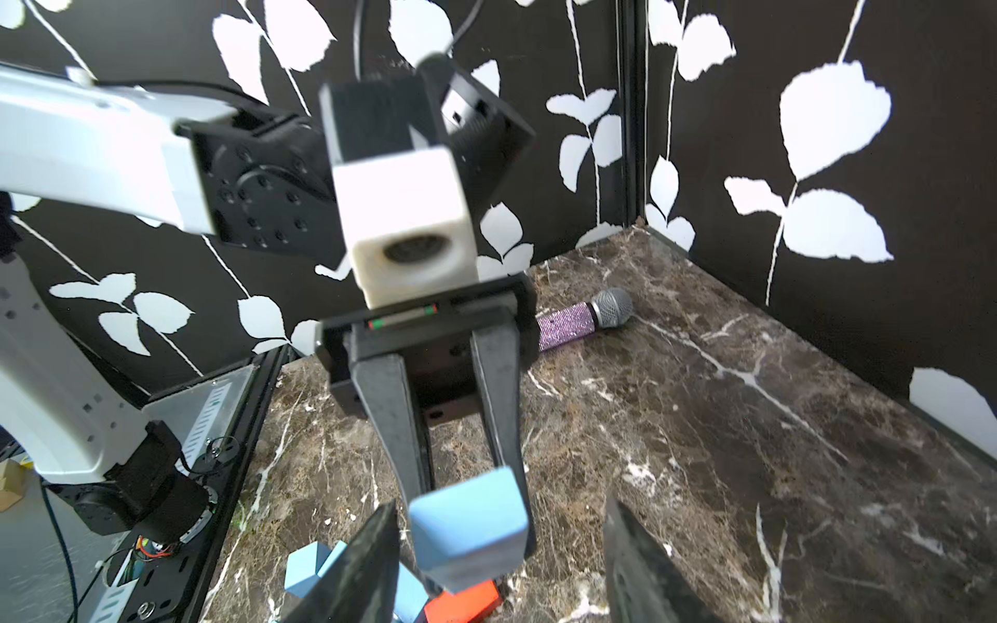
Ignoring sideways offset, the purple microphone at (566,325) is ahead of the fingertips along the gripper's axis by 13.7 in.
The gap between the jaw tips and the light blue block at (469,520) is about 0.4 in.
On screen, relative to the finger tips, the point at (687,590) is lower.
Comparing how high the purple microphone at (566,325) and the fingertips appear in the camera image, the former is higher.
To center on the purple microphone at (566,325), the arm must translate right.
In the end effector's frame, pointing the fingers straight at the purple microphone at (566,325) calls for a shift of 3.6 in right and 4.9 in down.
